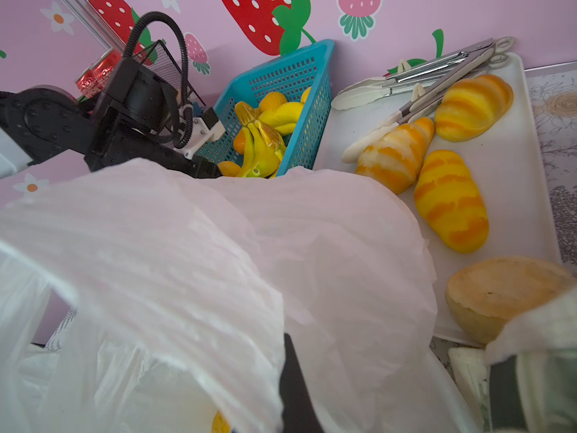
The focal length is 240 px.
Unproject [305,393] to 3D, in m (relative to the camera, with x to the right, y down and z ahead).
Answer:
(0.005, 0.044, 0.067)

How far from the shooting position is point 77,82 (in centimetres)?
47.1

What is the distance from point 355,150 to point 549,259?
0.232m

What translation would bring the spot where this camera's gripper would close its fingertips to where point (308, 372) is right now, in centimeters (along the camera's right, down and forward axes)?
(1.5, 2.5, 3.0)

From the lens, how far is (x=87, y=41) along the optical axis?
0.613m

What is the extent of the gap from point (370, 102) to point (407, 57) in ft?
0.269

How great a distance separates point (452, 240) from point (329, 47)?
342 millimetres

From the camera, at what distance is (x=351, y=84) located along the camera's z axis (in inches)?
18.95

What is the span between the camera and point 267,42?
1.594 ft

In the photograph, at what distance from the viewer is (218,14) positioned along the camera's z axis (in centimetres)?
48.0

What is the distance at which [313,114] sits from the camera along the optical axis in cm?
37.5

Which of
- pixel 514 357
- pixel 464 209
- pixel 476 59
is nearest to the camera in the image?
pixel 514 357

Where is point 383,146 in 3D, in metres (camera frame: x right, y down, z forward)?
(0.123, -0.086, 0.319)

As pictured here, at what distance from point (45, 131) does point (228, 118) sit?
35.7 cm

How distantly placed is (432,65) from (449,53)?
0.082 ft

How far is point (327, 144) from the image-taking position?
0.438 metres

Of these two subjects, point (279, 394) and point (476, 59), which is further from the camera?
point (476, 59)

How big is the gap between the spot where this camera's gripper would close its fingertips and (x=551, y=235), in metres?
0.279

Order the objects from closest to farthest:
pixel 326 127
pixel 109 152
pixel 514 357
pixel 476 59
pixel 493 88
1. pixel 514 357
2. pixel 109 152
3. pixel 493 88
4. pixel 476 59
5. pixel 326 127

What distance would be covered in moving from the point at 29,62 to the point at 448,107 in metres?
0.867

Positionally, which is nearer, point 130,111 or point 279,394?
point 279,394

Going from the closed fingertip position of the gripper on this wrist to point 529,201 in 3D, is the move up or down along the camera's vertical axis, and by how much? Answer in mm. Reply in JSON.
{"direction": "up", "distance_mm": 63}

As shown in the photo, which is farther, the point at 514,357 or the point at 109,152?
the point at 109,152

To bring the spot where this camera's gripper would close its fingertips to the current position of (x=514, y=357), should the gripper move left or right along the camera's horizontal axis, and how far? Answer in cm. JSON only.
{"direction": "right", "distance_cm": 9.5}

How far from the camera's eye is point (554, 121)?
28.7 centimetres

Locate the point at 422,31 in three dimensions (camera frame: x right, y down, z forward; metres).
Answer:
(0.203, -0.263, 0.370)

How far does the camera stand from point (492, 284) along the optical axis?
0.650ft
